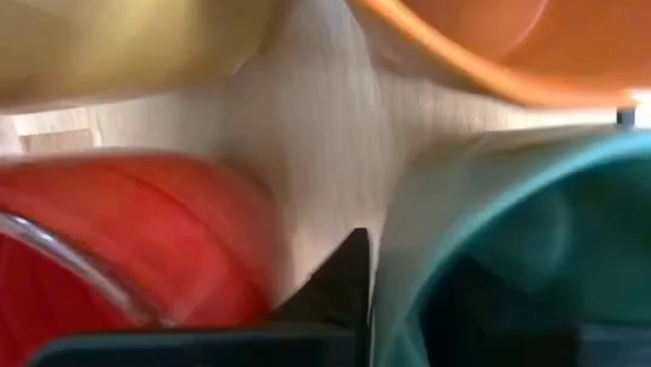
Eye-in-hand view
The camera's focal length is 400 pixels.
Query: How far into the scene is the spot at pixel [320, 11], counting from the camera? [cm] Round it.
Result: Approximately 14 centimeters
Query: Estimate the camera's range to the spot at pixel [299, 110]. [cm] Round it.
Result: Approximately 15 centimeters
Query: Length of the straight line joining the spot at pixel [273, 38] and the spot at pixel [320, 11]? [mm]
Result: Approximately 20 millimeters
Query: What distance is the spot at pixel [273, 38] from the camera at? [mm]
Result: Approximately 145 millimeters
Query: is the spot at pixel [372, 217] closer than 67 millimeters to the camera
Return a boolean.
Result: False
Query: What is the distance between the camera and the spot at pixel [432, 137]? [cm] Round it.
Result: Approximately 15 centimeters
